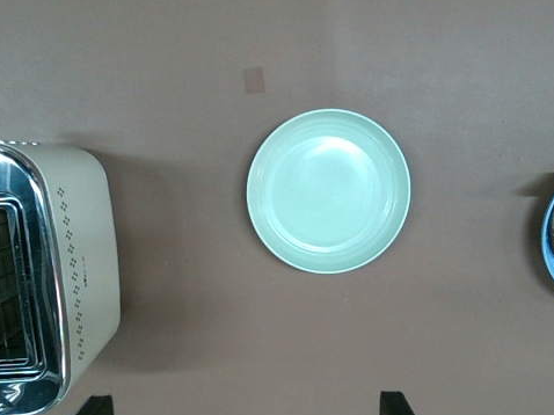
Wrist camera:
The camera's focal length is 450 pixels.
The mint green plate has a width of 19.9 cm.
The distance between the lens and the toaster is 37.1 cm.
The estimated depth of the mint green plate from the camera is 55.8 cm.
